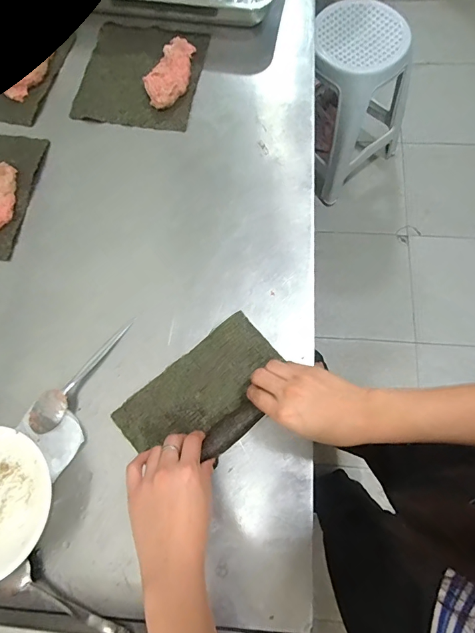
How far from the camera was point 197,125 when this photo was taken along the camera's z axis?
22.48 inches

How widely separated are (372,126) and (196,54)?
1023 mm

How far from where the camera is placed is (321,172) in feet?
4.307

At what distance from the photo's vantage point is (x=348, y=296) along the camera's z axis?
130.6 cm

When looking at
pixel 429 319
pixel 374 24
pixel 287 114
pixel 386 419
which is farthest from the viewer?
pixel 429 319

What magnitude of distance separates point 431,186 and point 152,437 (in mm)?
1347

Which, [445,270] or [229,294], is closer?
[229,294]

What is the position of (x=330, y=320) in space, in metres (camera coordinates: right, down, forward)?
(0.311, 0.014, 1.287)

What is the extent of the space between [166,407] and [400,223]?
1.257 m

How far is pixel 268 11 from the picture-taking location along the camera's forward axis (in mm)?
605

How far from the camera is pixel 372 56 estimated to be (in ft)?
3.391

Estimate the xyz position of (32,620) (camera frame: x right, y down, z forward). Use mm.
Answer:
(-205, 304, 387)

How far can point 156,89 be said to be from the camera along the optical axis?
1.829 feet

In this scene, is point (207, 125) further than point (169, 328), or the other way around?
point (207, 125)

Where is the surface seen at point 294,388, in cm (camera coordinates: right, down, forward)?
(5.5, 6.9, 37.1)

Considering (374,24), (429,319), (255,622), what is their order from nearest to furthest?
(255,622) → (374,24) → (429,319)

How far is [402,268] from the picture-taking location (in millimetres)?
1320

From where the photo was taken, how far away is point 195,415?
0.443m

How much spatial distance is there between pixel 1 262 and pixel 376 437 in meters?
0.507

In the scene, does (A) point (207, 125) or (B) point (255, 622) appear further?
(A) point (207, 125)

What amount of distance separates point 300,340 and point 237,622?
0.975 feet

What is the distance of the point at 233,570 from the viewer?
0.399m

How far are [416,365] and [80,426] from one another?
1072mm
